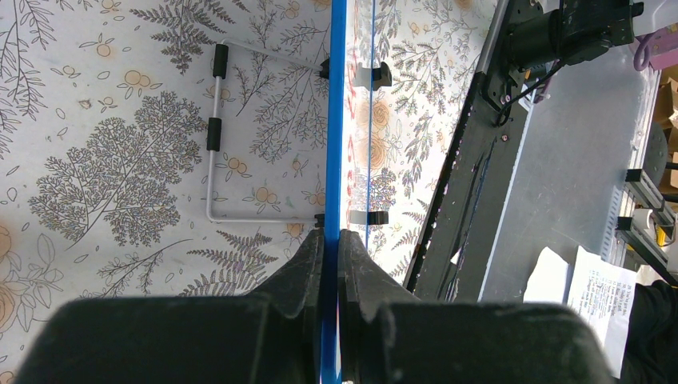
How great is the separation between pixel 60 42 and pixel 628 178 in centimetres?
95.3

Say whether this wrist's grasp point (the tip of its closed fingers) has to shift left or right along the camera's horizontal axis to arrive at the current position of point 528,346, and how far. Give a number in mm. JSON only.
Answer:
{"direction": "right", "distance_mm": 19}

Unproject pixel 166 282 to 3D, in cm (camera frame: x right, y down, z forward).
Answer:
(-13.6, 6.7, 26.7)

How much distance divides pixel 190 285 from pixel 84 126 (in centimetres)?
13.9

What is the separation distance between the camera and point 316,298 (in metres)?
0.078

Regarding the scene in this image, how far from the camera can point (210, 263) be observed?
28.4 centimetres

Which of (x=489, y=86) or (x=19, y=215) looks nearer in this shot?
(x=19, y=215)

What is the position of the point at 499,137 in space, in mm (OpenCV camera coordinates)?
(226, -83, 487)

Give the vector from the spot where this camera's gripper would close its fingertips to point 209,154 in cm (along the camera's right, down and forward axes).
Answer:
(-10.5, -5.2, 13.2)

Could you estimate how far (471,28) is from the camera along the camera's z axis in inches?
17.94

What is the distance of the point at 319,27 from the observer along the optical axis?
1.093 ft

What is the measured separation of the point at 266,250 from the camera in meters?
0.309

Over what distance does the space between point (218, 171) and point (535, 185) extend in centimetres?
48.2

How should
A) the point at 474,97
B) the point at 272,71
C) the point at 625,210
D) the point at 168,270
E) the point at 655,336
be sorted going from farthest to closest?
the point at 655,336, the point at 625,210, the point at 474,97, the point at 272,71, the point at 168,270

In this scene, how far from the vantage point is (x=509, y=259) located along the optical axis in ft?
1.664

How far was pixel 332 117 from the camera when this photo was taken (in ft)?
0.431

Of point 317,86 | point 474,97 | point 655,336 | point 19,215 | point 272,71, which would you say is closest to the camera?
point 19,215

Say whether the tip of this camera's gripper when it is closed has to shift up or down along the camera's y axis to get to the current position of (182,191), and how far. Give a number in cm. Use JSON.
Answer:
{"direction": "up", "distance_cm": 2.2}

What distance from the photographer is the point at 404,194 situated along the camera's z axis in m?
0.397

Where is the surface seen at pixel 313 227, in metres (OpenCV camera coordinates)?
(-0.026, 0.031, 0.334)

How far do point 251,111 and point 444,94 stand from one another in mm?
252

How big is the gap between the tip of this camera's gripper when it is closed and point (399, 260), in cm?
26.0

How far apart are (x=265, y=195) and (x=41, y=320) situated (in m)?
0.176

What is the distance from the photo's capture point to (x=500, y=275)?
19.48 inches

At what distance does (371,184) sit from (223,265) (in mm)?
170

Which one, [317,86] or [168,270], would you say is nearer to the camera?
[168,270]

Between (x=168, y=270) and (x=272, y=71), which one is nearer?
(x=168, y=270)
